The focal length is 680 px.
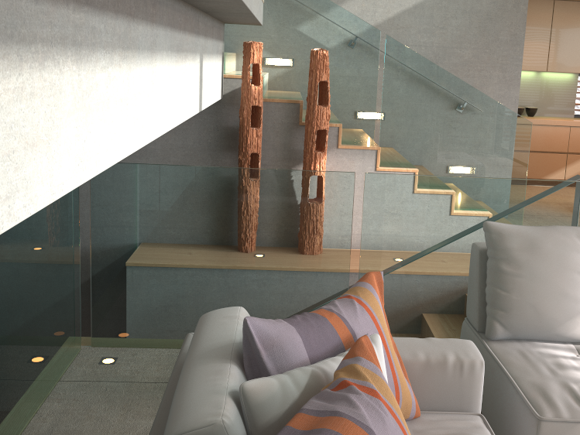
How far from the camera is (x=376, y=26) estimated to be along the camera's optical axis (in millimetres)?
6633

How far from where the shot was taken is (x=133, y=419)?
3.00m

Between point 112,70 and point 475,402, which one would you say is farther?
point 475,402

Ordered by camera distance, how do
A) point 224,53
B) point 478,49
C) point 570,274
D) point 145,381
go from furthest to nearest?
point 478,49 → point 224,53 → point 145,381 → point 570,274

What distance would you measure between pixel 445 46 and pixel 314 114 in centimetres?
219

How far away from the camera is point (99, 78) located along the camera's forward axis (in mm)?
1843

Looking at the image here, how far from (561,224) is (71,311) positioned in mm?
2533

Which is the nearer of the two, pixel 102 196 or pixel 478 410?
pixel 478 410

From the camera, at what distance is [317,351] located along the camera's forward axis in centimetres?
188

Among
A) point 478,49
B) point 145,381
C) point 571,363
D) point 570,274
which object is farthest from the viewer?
point 478,49

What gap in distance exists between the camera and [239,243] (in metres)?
3.56

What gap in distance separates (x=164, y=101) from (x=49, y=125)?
138cm

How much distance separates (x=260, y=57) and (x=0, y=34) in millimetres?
4075

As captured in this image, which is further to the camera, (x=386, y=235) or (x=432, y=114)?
(x=432, y=114)

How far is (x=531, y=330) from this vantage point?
2875 mm

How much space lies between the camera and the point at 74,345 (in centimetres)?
354

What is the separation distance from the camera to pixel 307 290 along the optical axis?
3.62 meters

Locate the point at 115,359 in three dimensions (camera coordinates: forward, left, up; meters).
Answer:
(3.55, 0.87, -0.71)

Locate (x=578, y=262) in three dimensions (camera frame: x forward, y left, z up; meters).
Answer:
(2.88, -1.24, -0.19)

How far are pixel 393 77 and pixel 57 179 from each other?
14.0 ft

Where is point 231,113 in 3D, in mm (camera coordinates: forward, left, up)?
(5430, 465, 828)

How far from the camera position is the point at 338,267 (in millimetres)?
3593

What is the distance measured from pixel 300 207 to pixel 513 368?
4.44 feet
